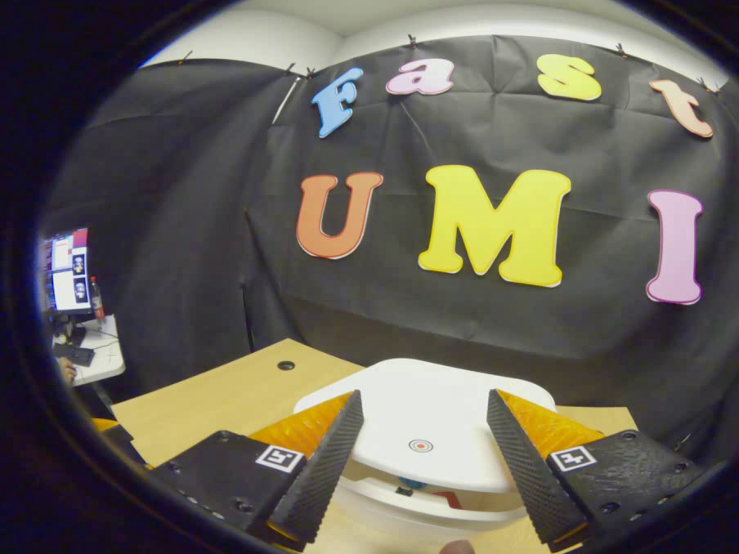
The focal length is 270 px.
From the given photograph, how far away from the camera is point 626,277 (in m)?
0.361

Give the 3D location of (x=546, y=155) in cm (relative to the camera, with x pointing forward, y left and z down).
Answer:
(45.3, -40.2, -34.2)

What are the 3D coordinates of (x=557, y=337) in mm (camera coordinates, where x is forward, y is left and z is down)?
(474, -429, 162)

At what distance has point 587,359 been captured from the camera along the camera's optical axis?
42.6 cm

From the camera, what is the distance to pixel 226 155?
33.85 inches

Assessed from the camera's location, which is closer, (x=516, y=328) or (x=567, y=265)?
(x=567, y=265)

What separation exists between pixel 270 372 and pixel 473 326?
0.580 meters

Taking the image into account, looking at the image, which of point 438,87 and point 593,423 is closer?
point 593,423

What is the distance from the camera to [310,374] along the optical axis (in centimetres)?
67.5

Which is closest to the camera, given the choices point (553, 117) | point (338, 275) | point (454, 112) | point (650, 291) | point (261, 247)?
point (650, 291)

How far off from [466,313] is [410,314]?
0.497ft

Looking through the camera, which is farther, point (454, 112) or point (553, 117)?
point (454, 112)

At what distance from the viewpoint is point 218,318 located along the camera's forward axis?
38.55 inches

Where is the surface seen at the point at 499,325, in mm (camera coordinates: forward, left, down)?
(559, -307, 135)

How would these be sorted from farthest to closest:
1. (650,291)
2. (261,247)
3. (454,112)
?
(261,247)
(454,112)
(650,291)

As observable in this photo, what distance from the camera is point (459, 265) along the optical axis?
0.602 meters

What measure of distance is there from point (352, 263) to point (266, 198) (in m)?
0.518

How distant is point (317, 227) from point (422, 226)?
36.2cm

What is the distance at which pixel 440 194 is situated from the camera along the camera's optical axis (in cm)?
61.0

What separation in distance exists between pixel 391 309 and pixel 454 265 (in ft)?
0.735

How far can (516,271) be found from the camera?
528 millimetres

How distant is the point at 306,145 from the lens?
873 millimetres

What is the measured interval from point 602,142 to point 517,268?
0.451 meters
